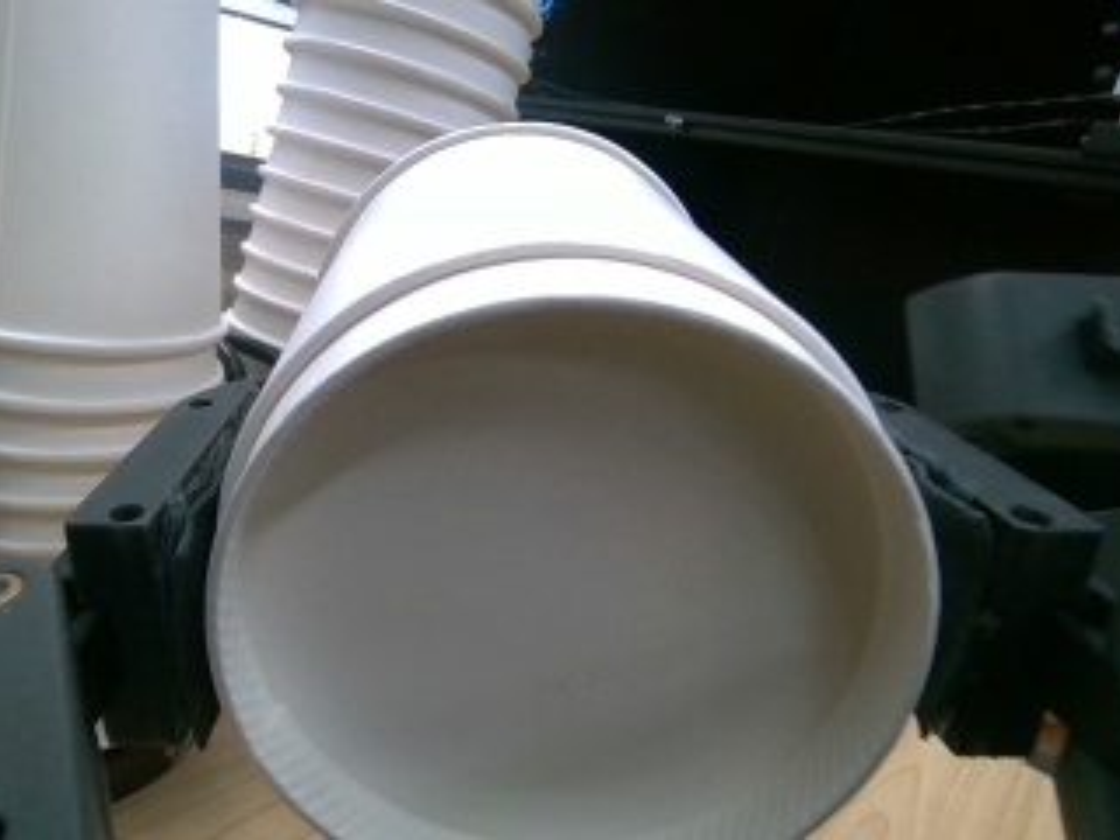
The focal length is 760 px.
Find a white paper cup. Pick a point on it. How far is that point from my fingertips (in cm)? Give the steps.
Where the fingertips would meet: at (518, 469), depth: about 11.4 cm
White paper cup: at (572, 586), depth: about 7.2 cm
Ahead = object depth - fingertip depth = 7.2 - 11.4 = -4.2 cm
Right of the fingertips: about 0.2 cm
Down from the fingertips: about 0.8 cm
Straight-line distance = sqrt(ahead^2 + right^2 + down^2) = sqrt((-4.2)^2 + 0.2^2 + 0.8^2) = 4.3 cm
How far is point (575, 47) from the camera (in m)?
1.391
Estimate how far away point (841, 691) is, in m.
0.074
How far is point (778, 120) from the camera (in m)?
1.107
